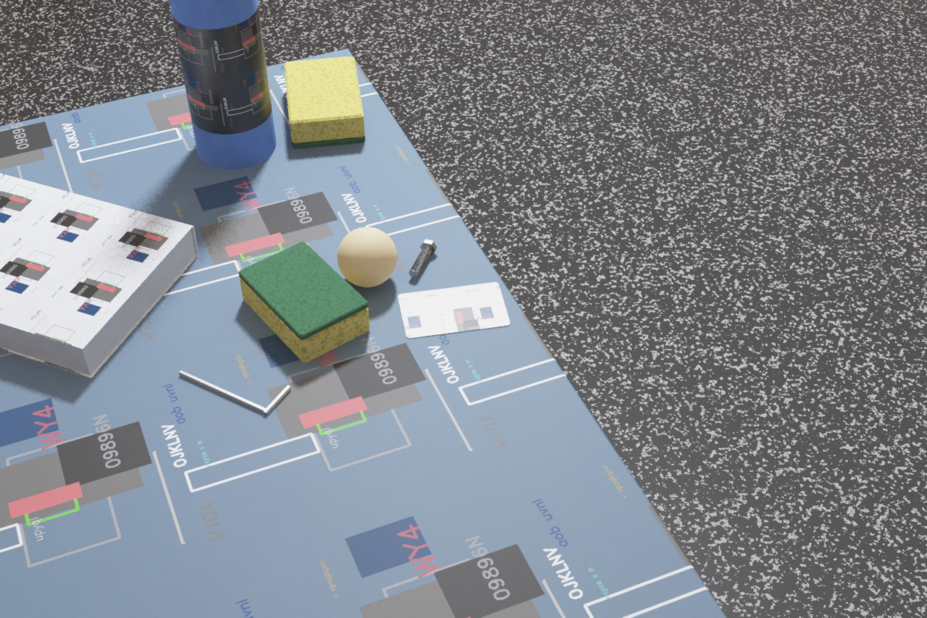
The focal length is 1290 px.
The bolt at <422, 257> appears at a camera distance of 110.6 cm.
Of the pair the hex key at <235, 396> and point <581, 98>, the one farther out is point <581, 98>.
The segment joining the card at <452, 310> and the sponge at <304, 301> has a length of 12.4 cm.
